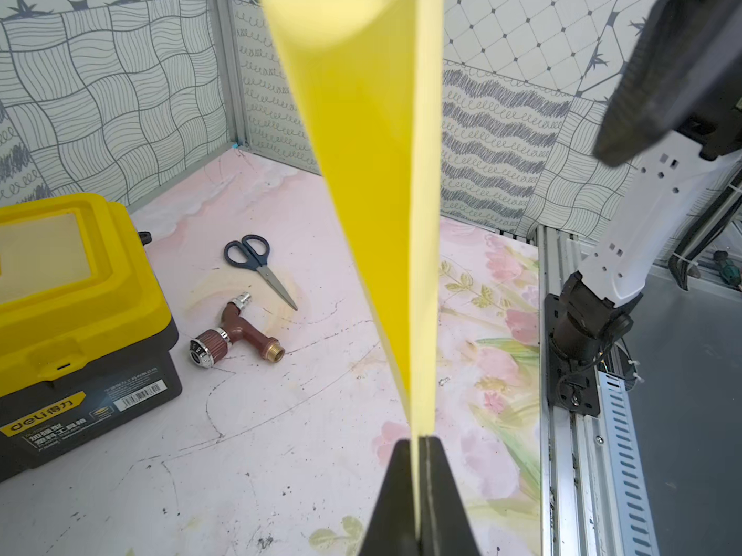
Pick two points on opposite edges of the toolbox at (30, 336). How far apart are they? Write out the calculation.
Real size ~ 22.5 cm
Edges: (6, 207), (54, 458)
Size in pixels = sqrt((54 - 6)**2 + (458 - 207)**2) = 256 px
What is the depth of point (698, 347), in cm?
61.5
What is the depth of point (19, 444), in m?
0.311
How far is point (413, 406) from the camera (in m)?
0.063
